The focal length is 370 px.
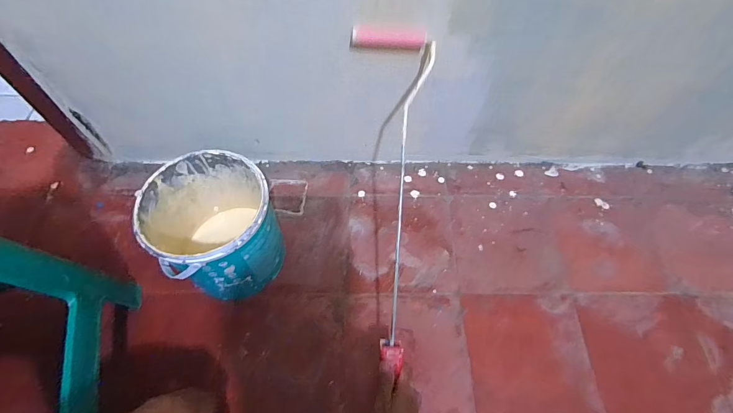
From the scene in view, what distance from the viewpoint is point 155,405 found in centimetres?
39.3

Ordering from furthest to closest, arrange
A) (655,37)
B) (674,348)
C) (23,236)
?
1. (23,236)
2. (674,348)
3. (655,37)

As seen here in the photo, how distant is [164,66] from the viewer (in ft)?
2.024

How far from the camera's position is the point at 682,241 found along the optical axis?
0.732m

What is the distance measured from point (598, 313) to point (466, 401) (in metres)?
0.283

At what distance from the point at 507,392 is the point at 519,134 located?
0.472 m

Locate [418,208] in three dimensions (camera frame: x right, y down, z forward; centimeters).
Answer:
(10.8, 0.3, 75.0)

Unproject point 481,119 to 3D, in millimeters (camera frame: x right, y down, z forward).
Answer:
(219, -166, 697)

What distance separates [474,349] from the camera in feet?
2.038

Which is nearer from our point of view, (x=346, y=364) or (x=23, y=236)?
(x=346, y=364)

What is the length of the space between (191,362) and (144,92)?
479mm

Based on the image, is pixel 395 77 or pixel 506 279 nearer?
pixel 395 77

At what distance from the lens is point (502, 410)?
587 mm

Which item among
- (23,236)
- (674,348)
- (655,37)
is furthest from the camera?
(23,236)

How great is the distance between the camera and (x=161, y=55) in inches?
23.65

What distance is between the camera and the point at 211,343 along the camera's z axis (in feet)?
1.976

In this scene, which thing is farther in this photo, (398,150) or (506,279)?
(398,150)

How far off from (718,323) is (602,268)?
0.201m

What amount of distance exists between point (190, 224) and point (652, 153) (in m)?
0.971

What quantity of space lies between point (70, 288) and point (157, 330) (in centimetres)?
16.3

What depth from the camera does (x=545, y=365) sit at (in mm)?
607

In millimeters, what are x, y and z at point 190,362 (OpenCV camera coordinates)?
(-286, 253, 594)

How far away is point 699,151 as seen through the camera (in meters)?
0.794
